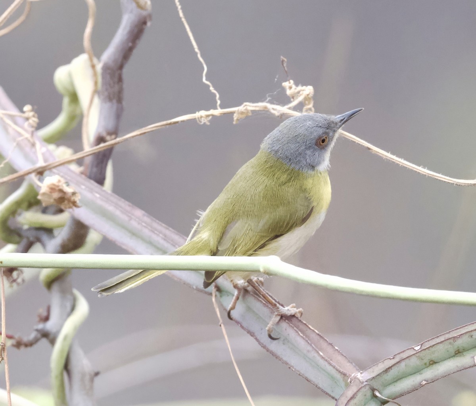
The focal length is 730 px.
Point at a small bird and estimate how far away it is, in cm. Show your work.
Location: (263, 205)
Edges: (100, 294), (361, 110)
Size in the image = sqrt((361 - 100)^2 + (294 - 110)^2) = 319 px
True size: about 10.8 cm
Distance = focal length * true size / size in the image = 730 * 10.8 / 319 = 24.7 cm
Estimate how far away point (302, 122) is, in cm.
24.8
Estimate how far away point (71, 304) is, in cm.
26.4
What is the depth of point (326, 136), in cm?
25.0
